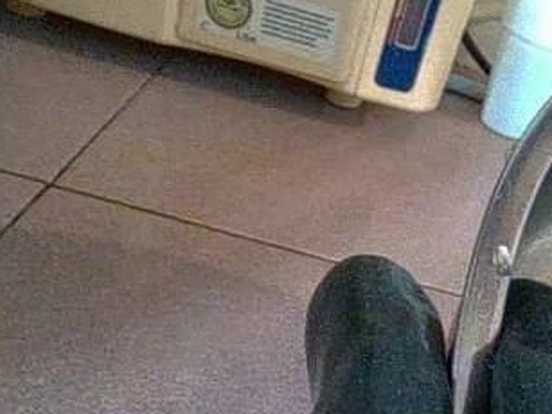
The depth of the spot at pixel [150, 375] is 20.1 centimetres.
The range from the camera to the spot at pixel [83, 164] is 28.0 centimetres.
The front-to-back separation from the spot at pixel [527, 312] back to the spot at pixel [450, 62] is 25.1 centimetres.
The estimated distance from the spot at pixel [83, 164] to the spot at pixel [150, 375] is 10.5 centimetres.
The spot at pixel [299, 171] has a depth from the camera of 31.0 centimetres.
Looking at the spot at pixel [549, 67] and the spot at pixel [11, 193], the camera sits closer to the spot at pixel [11, 193].
